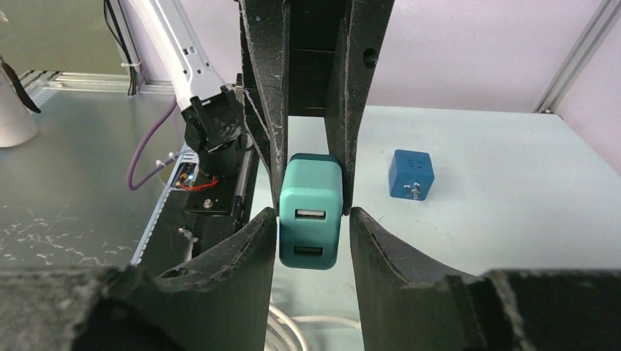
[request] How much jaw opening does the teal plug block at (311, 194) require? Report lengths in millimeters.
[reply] roughly 25 mm
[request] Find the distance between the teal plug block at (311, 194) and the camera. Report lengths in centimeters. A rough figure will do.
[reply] Around 12 cm.
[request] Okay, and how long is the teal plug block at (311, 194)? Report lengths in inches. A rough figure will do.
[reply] Estimated 2 in.
